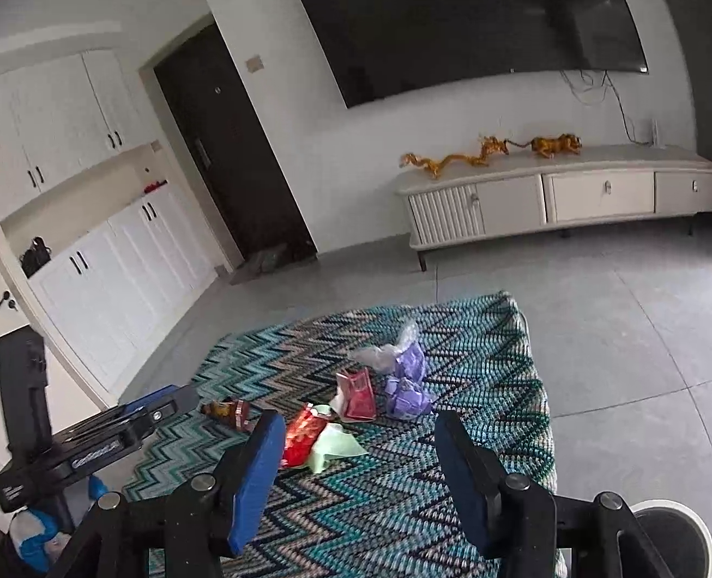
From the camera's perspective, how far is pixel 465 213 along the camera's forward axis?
135.2 cm

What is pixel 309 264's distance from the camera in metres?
2.101

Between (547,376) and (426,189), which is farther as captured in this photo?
(426,189)

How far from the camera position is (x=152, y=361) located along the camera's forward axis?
1840 millimetres

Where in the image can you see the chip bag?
[229, 411]

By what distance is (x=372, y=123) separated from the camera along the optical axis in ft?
4.847

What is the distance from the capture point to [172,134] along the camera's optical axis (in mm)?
2192

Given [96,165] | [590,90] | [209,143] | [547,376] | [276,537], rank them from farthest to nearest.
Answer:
[209,143] > [96,165] > [590,90] > [547,376] > [276,537]

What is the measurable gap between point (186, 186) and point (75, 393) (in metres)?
1.715

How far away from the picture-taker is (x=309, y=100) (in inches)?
58.02

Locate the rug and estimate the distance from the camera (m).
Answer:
(475,346), 0.394 m

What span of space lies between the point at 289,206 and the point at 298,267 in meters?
0.609

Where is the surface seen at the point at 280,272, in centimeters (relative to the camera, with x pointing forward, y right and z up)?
(219.7, -50.0, 11.4)

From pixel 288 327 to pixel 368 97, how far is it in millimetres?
1243

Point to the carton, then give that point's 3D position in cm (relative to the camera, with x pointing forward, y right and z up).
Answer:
(357,395), at (37.1, 0.2, -12.1)

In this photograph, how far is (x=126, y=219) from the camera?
1.867m

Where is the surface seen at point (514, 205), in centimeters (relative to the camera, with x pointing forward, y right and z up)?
(128.2, 66.2, 37.0)

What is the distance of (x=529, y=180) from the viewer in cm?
120.7

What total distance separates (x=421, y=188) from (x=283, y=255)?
121.9 cm

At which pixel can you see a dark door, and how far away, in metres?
[235, 160], 2.348 metres

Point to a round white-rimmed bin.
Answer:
(676, 553)

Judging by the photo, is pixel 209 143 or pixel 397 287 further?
pixel 209 143

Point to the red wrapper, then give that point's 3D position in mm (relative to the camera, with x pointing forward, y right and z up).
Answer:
(303, 436), at (308, -53, -145)
